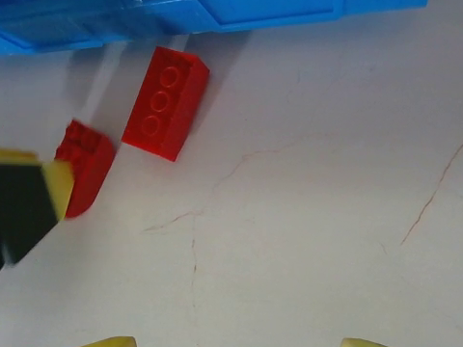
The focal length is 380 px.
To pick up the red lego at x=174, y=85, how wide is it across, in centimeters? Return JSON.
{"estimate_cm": 3.6}

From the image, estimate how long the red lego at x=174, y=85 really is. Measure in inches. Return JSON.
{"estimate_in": 2.5}

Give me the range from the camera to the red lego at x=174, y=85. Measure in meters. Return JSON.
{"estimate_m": 0.231}

